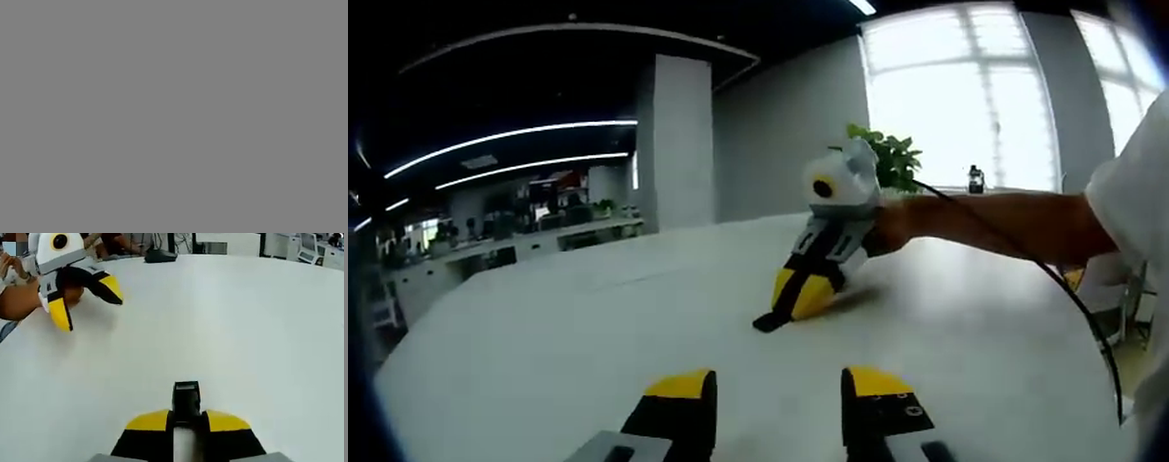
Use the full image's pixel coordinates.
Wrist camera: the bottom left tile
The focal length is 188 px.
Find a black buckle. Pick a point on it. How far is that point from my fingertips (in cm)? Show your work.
Where the fingertips would meet: at (204, 411), depth ≈ 12.8 cm
Black buckle: at (186, 395), depth ≈ 13.8 cm
Ahead = object depth − fingertip depth = 13.8 − 12.8 = 1.0 cm
Right of the fingertips ≈ -1.3 cm
Down from the fingertips ≈ -1.0 cm
Distance = √(ahead² + right² + down²) = √(1.0² + (-1.3)² + (-1.0)²) = 1.9 cm
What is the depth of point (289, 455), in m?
0.104
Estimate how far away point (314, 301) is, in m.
0.332
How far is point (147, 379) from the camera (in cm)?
16.9
